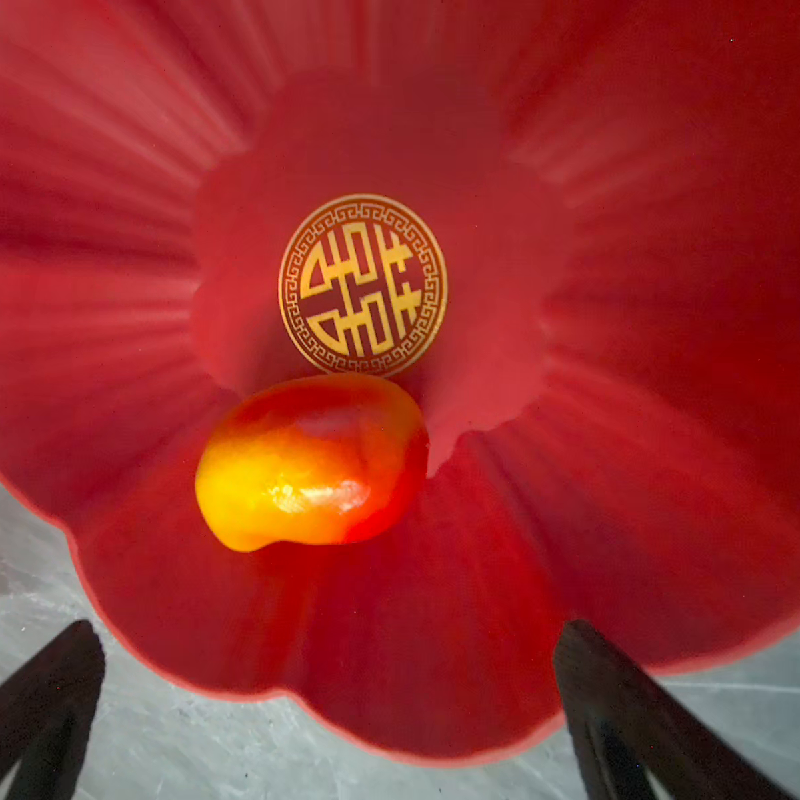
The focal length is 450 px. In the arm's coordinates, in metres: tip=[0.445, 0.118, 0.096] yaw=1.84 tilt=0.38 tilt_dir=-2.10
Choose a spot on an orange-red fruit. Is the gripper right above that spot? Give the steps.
Orange-red fruit: pixel (311, 468)
Spot straight below the gripper: (367, 542)
Error right in the image ≈ -0.014 m
Error up in the image ≈ 0.023 m
Image right, in the arm's axes = (cos(yaw), sin(yaw)) = (cos(1.84), sin(1.84)) = (-0.266, 0.964)
Image up, in the arm's axes = (-sin(yaw), cos(yaw)) = (-0.964, -0.266)
Move = error right × image right + error up × image up = -0.014 × (-0.266, 0.964) + 0.023 × (-0.964, -0.266) = (-0.018, -0.020) m
Goal = tip + move = (0.445, 0.118) + (-0.018, -0.020) = (0.427, 0.098) m
Distance to move = √((-0.018)² + (-0.020)²) = 0.027 m
Lined up (within 0.02 m)? 0.027 ≥ 0.02, so no
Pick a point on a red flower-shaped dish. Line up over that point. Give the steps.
Red flower-shaped dish: pixel (693, 187)
Spot straight below the gripper: (367, 542)
Error right in the image ≈ 0.077 m
Error up in the image ≈ 0.092 m
Image right, in the arm's axes = (cos(yaw), sin(yaw)) = (cos(1.84), sin(1.84)) = (-0.266, 0.964)
Image up, in the arm's axes = (-sin(yaw), cos(yaw)) = (-0.964, -0.266)
Move = error right × image right + error up × image up = 0.077 × (-0.266, 0.964) + 0.092 × (-0.964, -0.266) = (-0.109, 0.050) m
Goal = tip + move = (0.445, 0.118) + (-0.109, 0.050) = (0.336, 0.168) m
Distance to move = √((-0.109)² + 0.050²) = 0.120 m
Lined up already (within 0.02 m)? 0.120 ≥ 0.02, so no
